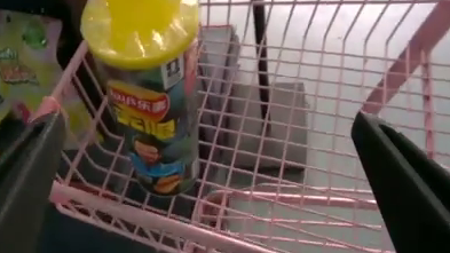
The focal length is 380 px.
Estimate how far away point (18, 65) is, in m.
0.465
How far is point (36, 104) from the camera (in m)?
0.502
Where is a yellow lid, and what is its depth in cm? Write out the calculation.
Location: (140, 20)
Opposite edges: (81, 22), (198, 22)
Span in the image = 198 − 81 = 117 px
True span ≈ 6.8 cm
Depth = focal length × true span ÷ span in the image = 380 × 6.8 ÷ 117 = 22.1 cm
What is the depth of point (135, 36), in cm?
21.1
